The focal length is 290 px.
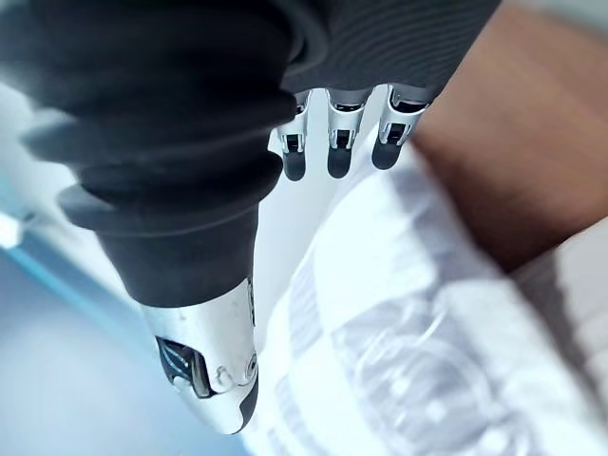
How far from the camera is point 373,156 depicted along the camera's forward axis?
0.185 m

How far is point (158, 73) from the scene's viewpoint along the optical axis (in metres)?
0.041

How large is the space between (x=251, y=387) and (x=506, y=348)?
203 mm

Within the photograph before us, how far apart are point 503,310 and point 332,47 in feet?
0.774

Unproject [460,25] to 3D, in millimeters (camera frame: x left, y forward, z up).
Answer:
(-37, 65, 49)

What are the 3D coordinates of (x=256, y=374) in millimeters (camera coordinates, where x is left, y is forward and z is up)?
(14, 100, -48)

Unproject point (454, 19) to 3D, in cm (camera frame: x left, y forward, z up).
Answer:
(-3.5, 6.3, 4.9)

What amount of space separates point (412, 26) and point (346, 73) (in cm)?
2.0

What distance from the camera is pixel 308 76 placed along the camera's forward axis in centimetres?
7.6

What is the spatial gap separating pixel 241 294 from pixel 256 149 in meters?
0.040

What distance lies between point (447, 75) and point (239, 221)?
3.10 inches

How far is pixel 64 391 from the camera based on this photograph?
1058 millimetres

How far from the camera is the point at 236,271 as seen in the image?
0.073 meters

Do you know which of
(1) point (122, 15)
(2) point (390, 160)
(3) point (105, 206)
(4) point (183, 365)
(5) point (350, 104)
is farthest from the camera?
(2) point (390, 160)

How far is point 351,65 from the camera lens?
0.242 ft

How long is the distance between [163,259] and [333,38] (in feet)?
0.198

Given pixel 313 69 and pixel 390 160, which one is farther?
pixel 390 160

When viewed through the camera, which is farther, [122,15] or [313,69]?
[313,69]

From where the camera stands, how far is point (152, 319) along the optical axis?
0.262 ft

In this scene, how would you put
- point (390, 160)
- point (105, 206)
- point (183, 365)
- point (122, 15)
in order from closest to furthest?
1. point (122, 15)
2. point (105, 206)
3. point (183, 365)
4. point (390, 160)

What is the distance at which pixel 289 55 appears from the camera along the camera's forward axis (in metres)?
0.057

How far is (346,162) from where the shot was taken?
0.195m

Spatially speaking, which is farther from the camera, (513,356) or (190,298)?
(513,356)
